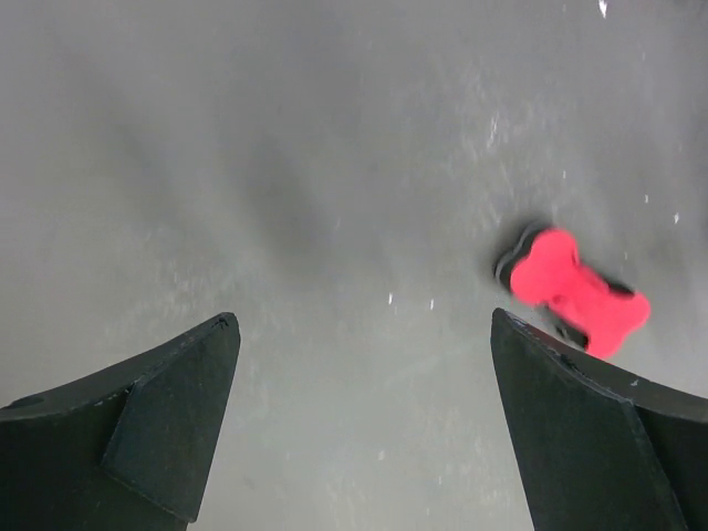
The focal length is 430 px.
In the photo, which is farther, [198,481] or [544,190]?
[544,190]

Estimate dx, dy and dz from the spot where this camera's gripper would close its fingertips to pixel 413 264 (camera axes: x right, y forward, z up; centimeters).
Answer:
(2.5, 6.1, 2.0)

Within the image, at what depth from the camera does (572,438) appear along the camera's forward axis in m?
0.087

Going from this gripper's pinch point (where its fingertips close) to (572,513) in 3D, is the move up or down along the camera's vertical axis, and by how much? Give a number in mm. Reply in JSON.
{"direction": "down", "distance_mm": 31}

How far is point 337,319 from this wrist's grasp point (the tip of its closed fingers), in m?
0.067

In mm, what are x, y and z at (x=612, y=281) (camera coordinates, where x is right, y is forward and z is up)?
(131, 223, -8)

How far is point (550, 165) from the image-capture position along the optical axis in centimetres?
20.2

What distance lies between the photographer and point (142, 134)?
181mm

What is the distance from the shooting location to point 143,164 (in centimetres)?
18.4

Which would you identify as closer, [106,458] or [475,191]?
[106,458]

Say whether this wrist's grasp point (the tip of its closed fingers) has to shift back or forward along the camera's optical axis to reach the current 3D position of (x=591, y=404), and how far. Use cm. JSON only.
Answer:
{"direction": "back", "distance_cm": 6.9}

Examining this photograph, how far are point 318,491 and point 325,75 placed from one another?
0.717ft

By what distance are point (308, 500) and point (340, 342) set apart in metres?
0.102

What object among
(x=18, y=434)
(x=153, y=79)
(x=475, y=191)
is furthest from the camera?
(x=475, y=191)

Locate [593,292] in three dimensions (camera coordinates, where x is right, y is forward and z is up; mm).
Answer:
(110, 201, -12)

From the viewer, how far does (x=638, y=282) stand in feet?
0.738

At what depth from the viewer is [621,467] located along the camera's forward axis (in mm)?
71

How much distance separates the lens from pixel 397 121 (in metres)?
0.189

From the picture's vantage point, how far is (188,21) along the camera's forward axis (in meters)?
0.170

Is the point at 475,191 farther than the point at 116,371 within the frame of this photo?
Yes

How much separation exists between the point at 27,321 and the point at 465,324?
0.211 metres

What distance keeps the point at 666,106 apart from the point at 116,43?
24.1 centimetres

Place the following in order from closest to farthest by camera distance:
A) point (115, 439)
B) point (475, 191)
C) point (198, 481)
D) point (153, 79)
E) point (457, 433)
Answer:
point (115, 439) → point (198, 481) → point (153, 79) → point (475, 191) → point (457, 433)

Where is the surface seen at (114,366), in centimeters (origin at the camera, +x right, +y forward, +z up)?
(-5.4, 9.4, -2.2)

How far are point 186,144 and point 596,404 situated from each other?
0.176 metres

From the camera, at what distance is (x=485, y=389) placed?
236mm

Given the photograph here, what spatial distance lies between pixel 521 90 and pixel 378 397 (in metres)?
0.165
